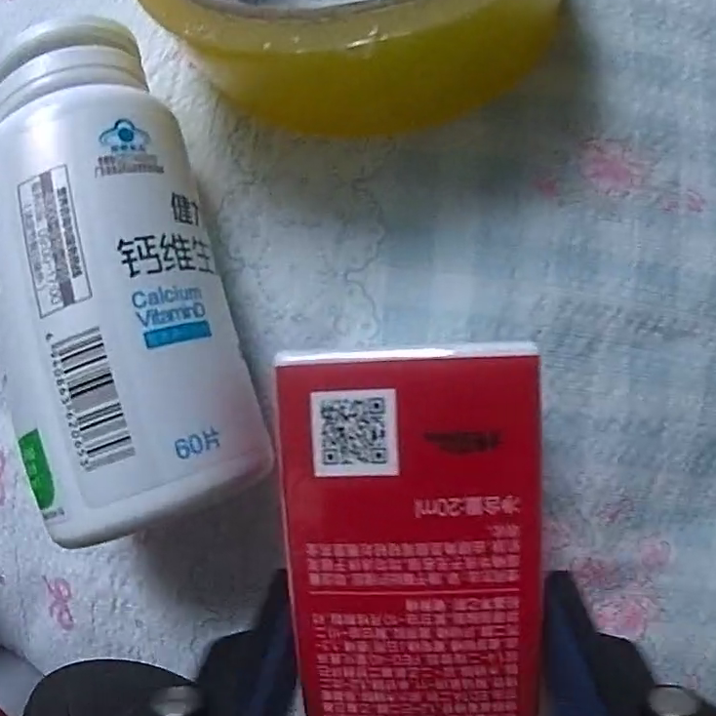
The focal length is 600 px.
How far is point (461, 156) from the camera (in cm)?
11.2
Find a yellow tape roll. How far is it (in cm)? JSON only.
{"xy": [415, 57], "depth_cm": 8.8}
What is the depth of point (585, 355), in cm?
11.5
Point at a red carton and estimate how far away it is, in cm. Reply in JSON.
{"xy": [409, 453], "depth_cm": 8.4}
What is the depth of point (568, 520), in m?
0.12
